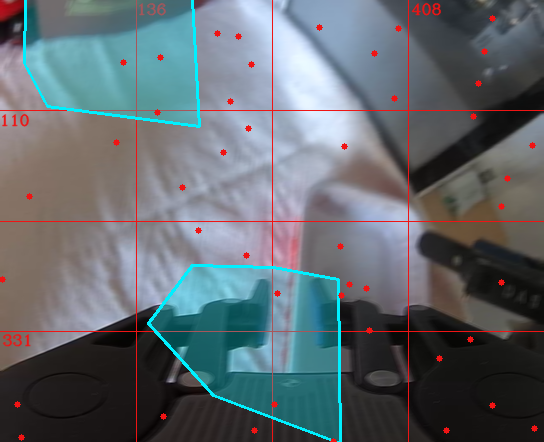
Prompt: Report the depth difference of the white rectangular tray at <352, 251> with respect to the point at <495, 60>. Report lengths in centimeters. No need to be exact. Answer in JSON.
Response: {"answer_cm": 10}

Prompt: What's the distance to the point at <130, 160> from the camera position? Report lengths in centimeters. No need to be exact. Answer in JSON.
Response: {"answer_cm": 22}

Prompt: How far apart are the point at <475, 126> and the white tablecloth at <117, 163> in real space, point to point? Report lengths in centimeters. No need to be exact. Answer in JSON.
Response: {"answer_cm": 26}

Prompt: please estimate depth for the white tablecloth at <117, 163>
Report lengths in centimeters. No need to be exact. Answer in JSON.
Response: {"answer_cm": 21}

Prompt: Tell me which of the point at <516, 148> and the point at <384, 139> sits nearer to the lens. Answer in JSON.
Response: {"answer": "point at <384, 139>"}

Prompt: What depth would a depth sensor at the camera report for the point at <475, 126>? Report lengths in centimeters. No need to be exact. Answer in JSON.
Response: {"answer_cm": 18}

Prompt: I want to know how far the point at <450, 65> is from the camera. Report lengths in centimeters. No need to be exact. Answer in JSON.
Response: {"answer_cm": 18}

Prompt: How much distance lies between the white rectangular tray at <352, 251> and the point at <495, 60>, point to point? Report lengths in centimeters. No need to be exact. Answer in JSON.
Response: {"answer_cm": 18}

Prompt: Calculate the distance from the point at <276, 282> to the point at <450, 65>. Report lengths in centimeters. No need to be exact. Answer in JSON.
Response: {"answer_cm": 20}

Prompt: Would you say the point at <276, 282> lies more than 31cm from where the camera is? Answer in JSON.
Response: {"answer": false}

